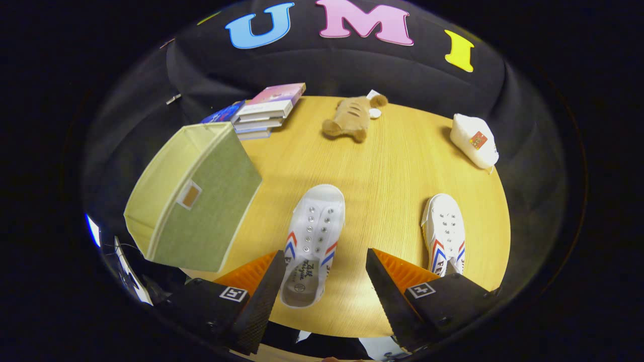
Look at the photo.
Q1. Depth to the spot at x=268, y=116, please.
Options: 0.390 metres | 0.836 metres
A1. 0.390 metres

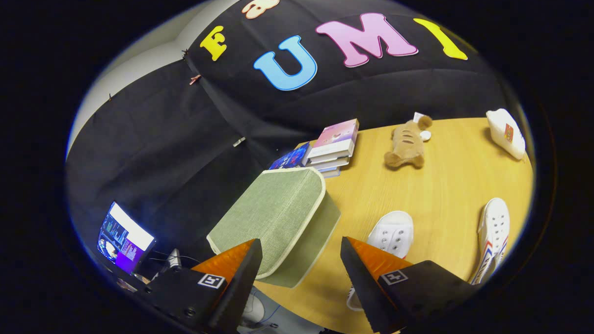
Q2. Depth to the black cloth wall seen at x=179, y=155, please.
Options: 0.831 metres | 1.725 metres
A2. 0.831 metres

